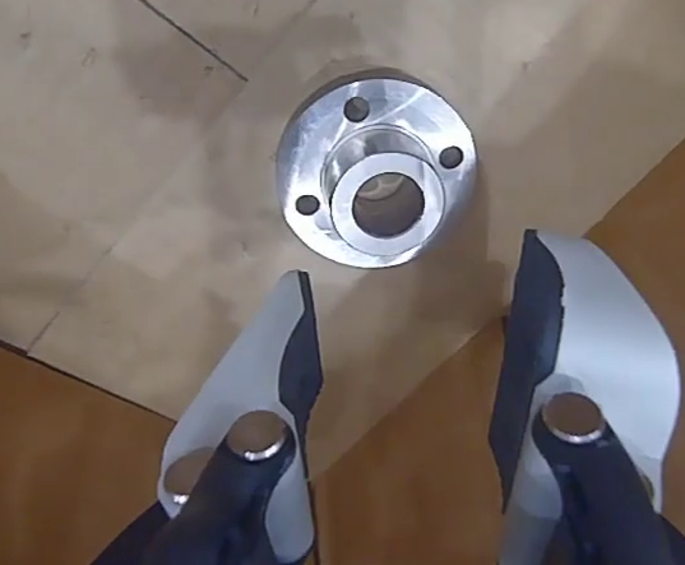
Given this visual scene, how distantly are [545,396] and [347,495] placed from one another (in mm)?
144

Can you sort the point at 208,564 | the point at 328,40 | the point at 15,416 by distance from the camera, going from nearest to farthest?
the point at 208,564 < the point at 328,40 < the point at 15,416

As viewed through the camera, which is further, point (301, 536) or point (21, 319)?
point (21, 319)

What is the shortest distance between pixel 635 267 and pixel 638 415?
0.296 ft

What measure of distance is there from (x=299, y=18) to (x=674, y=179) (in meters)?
0.114

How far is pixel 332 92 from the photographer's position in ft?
0.509

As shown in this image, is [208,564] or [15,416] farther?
[15,416]

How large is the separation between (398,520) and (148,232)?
0.375ft

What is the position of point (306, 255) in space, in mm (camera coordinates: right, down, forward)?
(-12, -8, 186)

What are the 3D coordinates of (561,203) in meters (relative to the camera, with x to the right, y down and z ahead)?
(0.066, -0.024, 0.182)

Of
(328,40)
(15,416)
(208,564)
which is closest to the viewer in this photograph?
(208,564)

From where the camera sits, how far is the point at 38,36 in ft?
0.495

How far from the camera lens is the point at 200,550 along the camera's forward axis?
0.073 m

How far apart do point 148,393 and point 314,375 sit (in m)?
0.118

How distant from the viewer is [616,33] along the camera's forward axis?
15.7 cm

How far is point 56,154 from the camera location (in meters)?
0.166

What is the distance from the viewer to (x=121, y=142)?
0.544 feet

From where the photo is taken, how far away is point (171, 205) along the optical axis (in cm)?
17.6

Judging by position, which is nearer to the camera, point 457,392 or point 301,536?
point 301,536

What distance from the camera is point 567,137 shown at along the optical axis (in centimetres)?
17.2

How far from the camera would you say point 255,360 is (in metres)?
0.103

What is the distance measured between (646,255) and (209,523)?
0.455 feet

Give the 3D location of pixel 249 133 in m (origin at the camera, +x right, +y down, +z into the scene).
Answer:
(-0.026, -0.039, 0.167)
